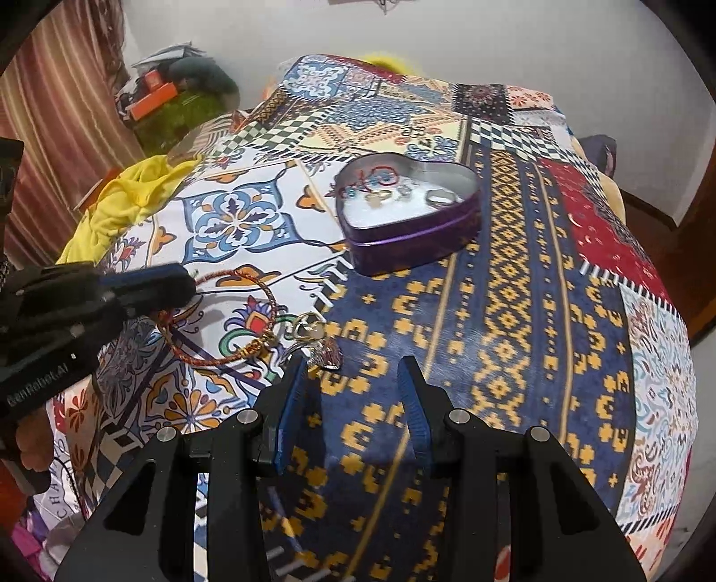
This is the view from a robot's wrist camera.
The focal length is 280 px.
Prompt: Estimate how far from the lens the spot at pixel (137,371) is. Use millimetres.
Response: 118

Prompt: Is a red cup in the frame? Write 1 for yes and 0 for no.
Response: 0

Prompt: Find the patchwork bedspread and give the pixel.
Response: (515,291)

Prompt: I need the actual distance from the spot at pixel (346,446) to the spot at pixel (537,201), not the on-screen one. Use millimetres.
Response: 219

